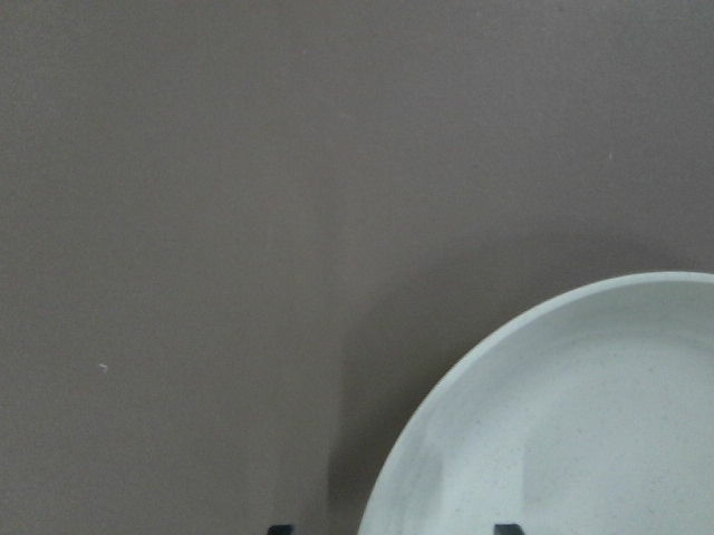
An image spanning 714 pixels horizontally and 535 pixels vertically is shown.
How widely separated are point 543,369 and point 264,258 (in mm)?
98

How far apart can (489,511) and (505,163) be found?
0.117 metres

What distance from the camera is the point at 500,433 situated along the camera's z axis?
0.171 m

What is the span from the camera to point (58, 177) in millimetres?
160

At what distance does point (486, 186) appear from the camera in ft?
0.578

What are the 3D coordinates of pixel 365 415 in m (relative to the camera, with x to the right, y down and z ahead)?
(0.003, 0.047, 0.170)

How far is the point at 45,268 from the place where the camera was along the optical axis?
159 millimetres

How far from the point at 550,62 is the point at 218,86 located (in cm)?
11.3

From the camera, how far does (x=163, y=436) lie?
6.38 inches

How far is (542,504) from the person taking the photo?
0.174 metres

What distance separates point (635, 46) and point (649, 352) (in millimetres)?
108

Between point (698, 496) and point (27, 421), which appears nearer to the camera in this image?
point (27, 421)

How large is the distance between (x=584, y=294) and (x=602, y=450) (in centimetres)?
5.9

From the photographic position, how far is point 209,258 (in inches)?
6.48

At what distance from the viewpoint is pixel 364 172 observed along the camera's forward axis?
171mm

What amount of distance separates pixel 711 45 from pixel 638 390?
0.420ft

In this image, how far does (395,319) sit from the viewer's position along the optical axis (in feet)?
0.563

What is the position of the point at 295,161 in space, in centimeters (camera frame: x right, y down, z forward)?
(-2.0, -3.6, 16.9)

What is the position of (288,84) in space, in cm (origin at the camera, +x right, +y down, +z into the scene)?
(-2.2, -6.1, 16.9)

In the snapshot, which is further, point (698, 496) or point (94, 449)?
point (698, 496)
